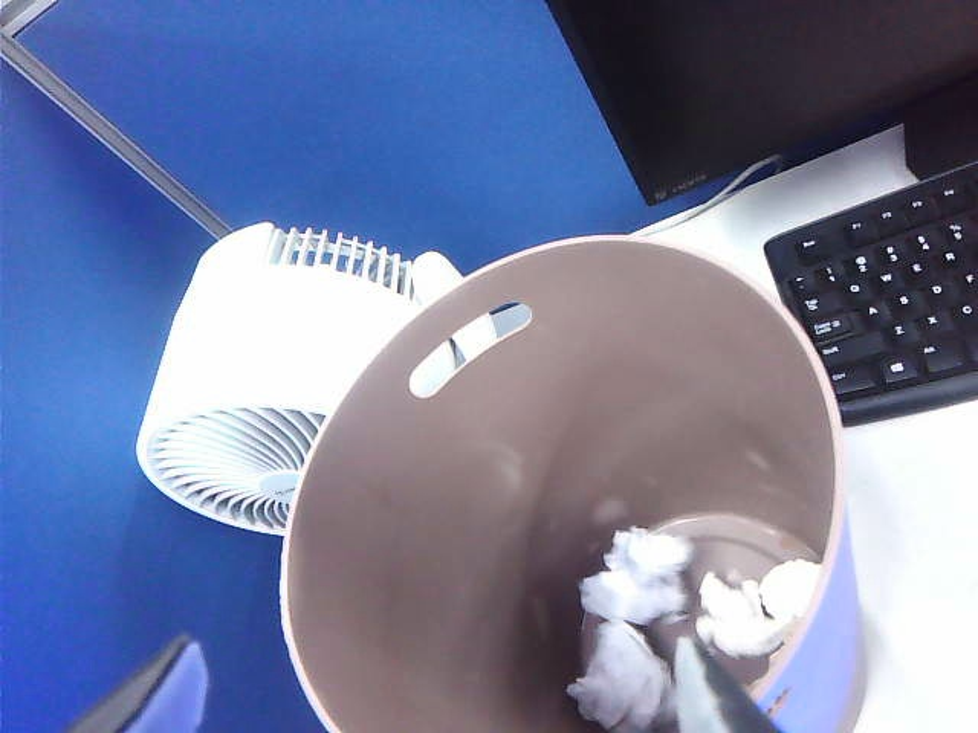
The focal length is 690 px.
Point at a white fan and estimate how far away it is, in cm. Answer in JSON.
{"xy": [283, 316], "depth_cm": 41.0}
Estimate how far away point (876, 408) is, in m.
0.440
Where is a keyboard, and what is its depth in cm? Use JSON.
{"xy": [877, 278], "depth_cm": 46.6}
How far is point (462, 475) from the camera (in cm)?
35.7
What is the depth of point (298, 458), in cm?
43.1
